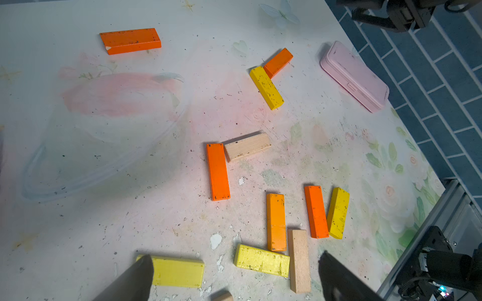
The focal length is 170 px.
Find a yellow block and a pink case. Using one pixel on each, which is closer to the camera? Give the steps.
Yellow block: pixel (260, 77), depth ≈ 34.9 cm
Pink case: pixel (342, 65), depth ≈ 41.7 cm
Comparison: 34.9 < 41.7
Closer to the camera: yellow block
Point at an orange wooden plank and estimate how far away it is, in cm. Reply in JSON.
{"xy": [315, 206], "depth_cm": 31.5}
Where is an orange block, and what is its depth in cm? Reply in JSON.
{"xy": [128, 41], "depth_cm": 28.6}
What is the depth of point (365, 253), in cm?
34.1
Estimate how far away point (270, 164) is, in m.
0.323
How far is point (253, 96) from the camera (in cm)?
34.9
